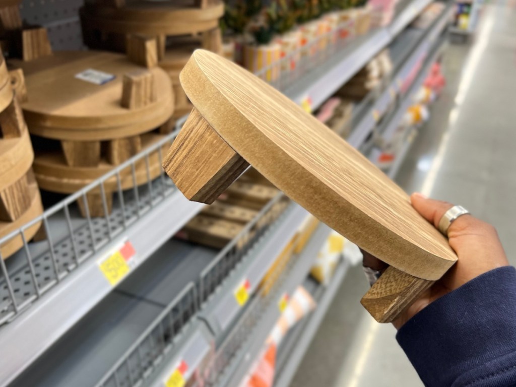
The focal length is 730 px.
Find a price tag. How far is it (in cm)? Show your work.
Location: (118, 262)
Edges: (106, 278), (131, 244)
Size in pixels = sqrt((131 - 106)^2 + (278 - 244)^2) = 42 px
Real size: about 4.8 cm
Depth = focal length * real size / size in pixels = 730 * 4.8 / 42 = 83.4 cm
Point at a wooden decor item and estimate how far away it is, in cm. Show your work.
Location: (302, 176)
Edges: (182, 85), (442, 275)
Size in pixels = sqrt((442 - 182)^2 + (275 - 85)^2) = 322 px
Real size: about 26.2 cm
Depth = focal length * real size / size in pixels = 730 * 26.2 / 322 = 59.4 cm
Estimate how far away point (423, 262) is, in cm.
60.1
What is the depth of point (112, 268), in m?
0.812
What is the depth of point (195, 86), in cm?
58.2
